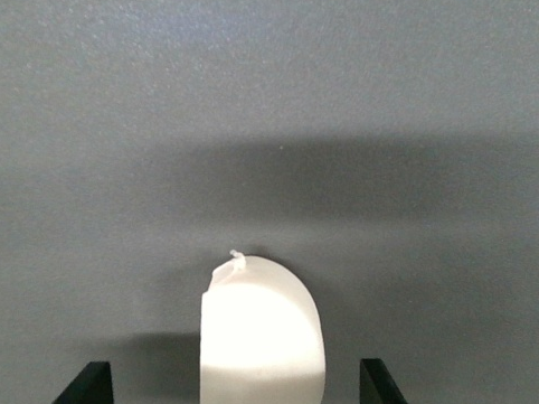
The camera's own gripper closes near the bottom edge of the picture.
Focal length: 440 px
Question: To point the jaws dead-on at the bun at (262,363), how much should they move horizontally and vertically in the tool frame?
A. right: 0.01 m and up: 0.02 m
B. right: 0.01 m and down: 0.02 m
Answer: A. right: 0.01 m and up: 0.02 m

